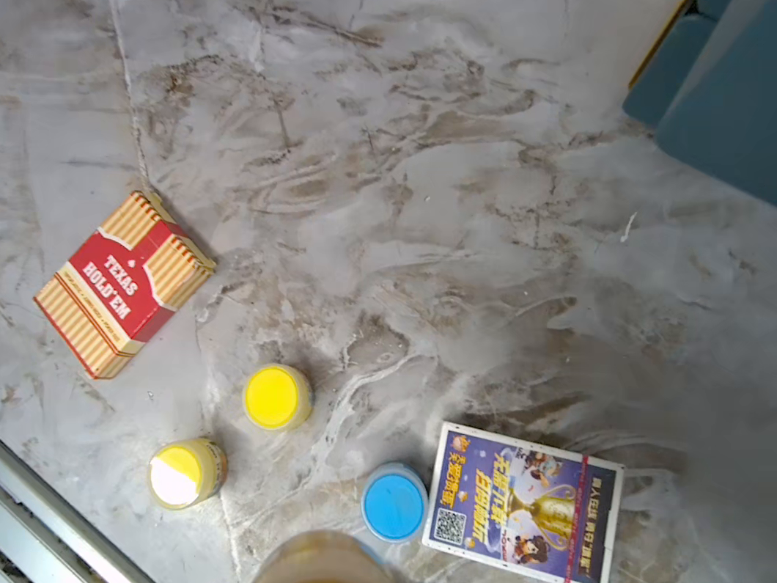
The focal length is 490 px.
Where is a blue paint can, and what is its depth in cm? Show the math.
Pixel: (396, 495)
Endpoints: (361, 502), (427, 502)
Size in the image = 427 - 361 = 66 px
Actual size ≈ 3.2 cm
Distance = focal length · actual size / size in the image = 490 · 3.2 / 66 = 23.8 cm
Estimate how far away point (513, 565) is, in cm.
24.2
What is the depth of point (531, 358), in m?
0.271
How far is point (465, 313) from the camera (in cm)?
28.1
